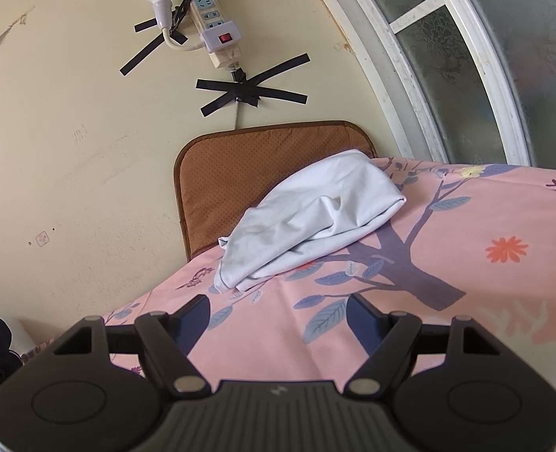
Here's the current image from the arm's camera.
Of the white garment at (308, 221) and the brown cushion at (236, 165), the one in front from the camera's view is the white garment.
The estimated distance from the brown cushion at (236, 165) to pixel (491, 303) is 0.472 m.
The z-distance from the camera to pixel (51, 181) is 0.478 m.
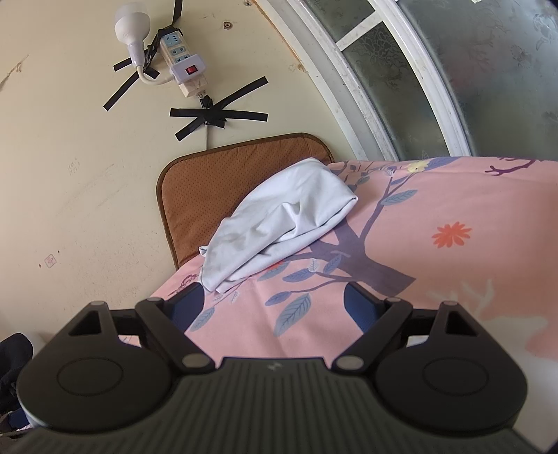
Of pixel (129, 117) and pixel (271, 327), the one in front from the camera's view is pixel (271, 327).
The estimated distance from the power strip at (181, 66) to pixel (453, 121) is 0.504 m.
The z-distance from the camera to the power strip at (181, 66) is 0.432 m.
